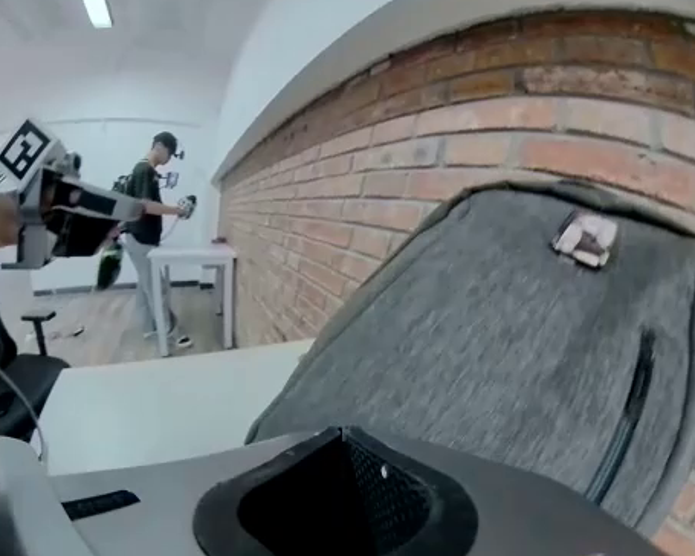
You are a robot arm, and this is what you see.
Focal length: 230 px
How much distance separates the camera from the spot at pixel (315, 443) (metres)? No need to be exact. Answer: 0.08 metres.
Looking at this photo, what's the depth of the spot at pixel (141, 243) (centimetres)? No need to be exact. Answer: 134 centimetres.
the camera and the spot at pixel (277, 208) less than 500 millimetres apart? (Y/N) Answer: N.
